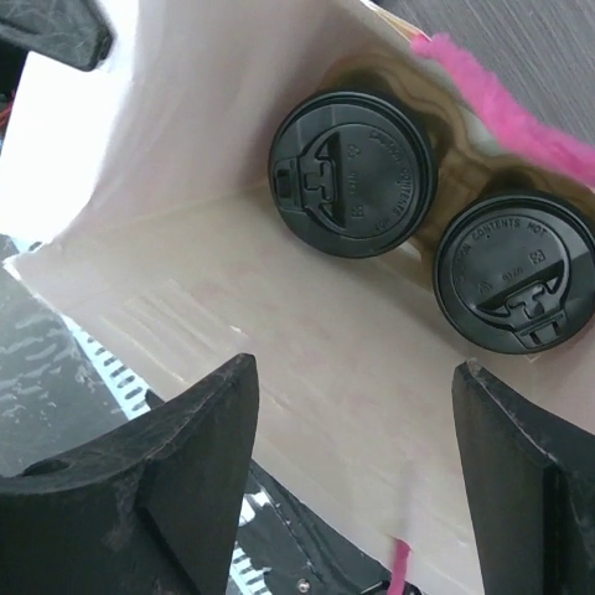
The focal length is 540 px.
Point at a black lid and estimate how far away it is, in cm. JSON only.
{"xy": [351, 155], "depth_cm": 27.0}
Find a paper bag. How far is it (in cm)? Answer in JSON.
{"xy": [208, 86], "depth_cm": 20.3}
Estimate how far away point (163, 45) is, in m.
0.163
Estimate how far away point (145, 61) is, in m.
0.159
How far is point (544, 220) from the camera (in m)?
0.278
